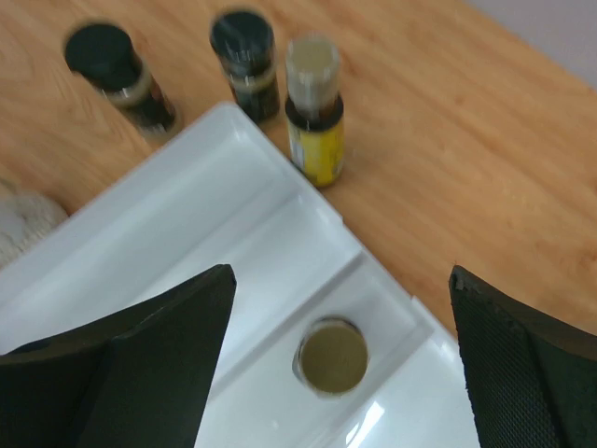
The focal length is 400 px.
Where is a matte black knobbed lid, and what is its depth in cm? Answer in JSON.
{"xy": [100, 56], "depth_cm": 24.8}
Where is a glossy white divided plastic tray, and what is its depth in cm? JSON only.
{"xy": [215, 204], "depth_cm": 33.5}
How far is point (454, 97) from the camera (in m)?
0.376
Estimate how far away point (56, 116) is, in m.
0.347
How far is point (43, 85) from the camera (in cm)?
35.2
